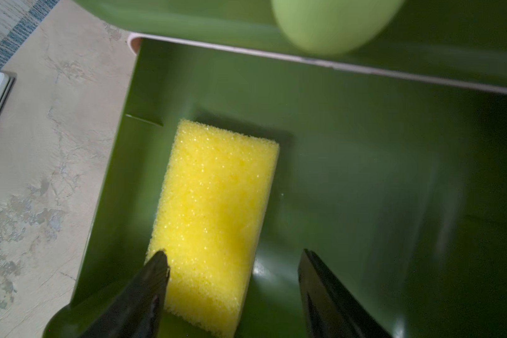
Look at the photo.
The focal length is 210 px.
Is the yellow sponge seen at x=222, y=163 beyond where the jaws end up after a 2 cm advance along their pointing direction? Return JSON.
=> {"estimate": true}
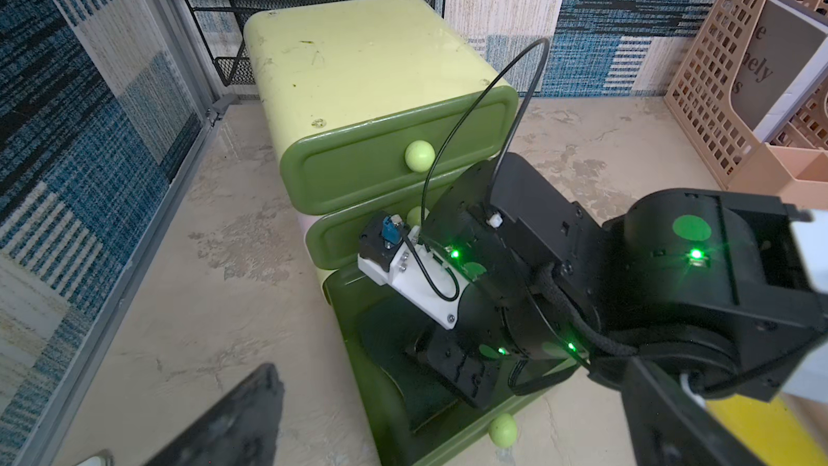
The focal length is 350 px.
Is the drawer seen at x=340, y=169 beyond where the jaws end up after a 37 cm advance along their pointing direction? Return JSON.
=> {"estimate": false}
